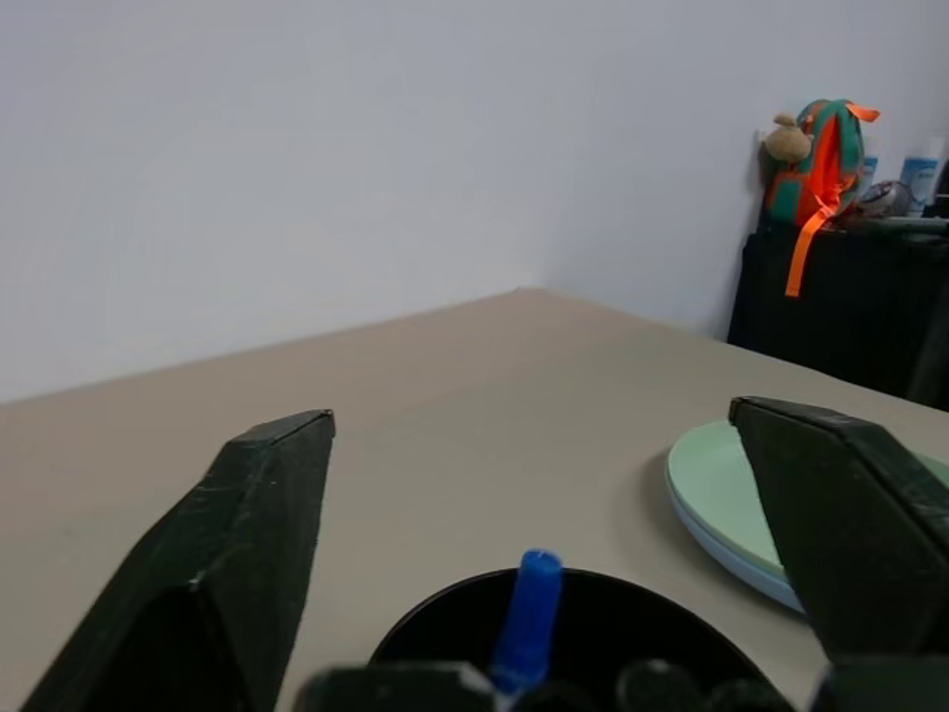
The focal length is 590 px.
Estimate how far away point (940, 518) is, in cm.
6.2
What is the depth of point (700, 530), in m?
0.315
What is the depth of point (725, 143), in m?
0.982
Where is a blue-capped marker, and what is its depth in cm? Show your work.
Location: (527, 616)
Edges: (505, 618), (553, 627)
Apparent span = √((553 − 505)² + (627 − 618)²) = 49 px
Real span ≈ 1.6 cm
Depth = focal length × real span ÷ apparent span = 590 × 1.6 ÷ 49 = 19.3 cm
